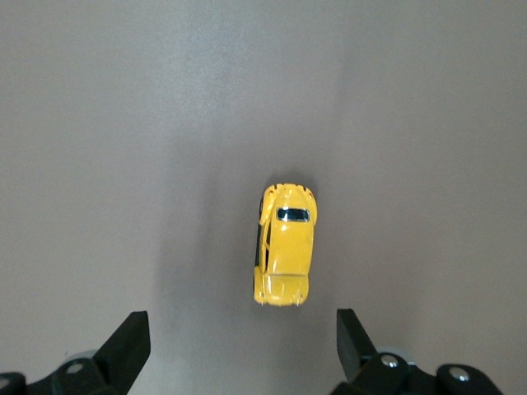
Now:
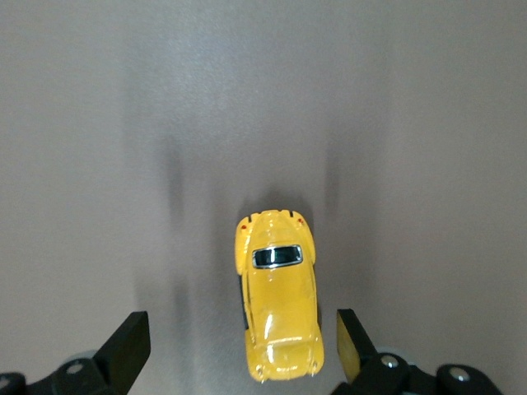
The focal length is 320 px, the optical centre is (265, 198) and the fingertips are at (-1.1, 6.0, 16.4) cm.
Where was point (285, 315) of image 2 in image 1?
[289, 257]
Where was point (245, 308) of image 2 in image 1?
[262, 248]
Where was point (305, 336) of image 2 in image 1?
[299, 274]
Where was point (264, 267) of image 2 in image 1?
[283, 220]
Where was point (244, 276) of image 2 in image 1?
[267, 224]
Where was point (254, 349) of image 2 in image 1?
[263, 277]
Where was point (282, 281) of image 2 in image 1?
[292, 232]
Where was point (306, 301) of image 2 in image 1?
[305, 250]
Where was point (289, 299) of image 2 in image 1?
[294, 245]
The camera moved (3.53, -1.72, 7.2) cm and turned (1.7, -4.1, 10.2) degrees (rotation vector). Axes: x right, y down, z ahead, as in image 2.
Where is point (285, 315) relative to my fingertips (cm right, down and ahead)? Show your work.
Same point in image 1: (289, 257)
Lens distortion: small
With the camera's turn undone = (289, 257) rotated by (-1.7, 4.1, -10.2) degrees = (323, 260)
Disparity in y = 260 - 315 = -55 px
Pixels from centre = 260 - 198 = 62 px
Depth = (focal length * move down - pixels from centre * move ahead) / disparity = (320 * (-1.72) - 62 * 7.2) / (-55) = (-550.4 - 446.4) / (-55) = -996.8 / (-55) = 18.1 cm
Right of the camera = (x - centre x) * depth / focal length = (285 - 265) * 18.1 / 320 = 1.1 cm
Down from the camera = (y - centre y) * depth / focal length = (315 - 198) * 18.1 / 320 = 6.6 cm
Offset = (right, down, depth) - fingertips = (1.1, 6.6, 18.1) - (-1.1, 6.0, 16.4) = (2.2, 0.6, 1.7) cm
Would closing now pinch that exact spot? no
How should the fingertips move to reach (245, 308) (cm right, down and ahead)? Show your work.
Same point in image 1: (262, 248)
Lens distortion: small
With the camera's turn undone = (262, 248) rotated by (-1.7, 4.1, -10.2) degrees = (295, 256)
Disparity in y = 256 - 308 = -52 px
Pixels from centre = 256 - 198 = 58 px
Depth = (focal length * move down - pixels from centre * move ahead) / disparity = (320 * (-1.72) - 58 * 7.2) / (-52) = (-550.4 - 417.6) / (-52) = -968 / (-52) = 18.6 cm
Right of the camera = (x - centre x) * depth / focal length = (245 - 265) * 18.6 / 320 = -1.2 cm
Down from the camera = (y - centre y) * depth / focal length = (308 - 198) * 18.6 / 320 = 6.4 cm
Offset = (right, down, depth) - fingertips = (-1.2, 6.4, 18.6) - (-1.1, 6.0, 16.4) = (-0.1, 0.4, 2.2) cm
Would closing now pinch that exact spot? no
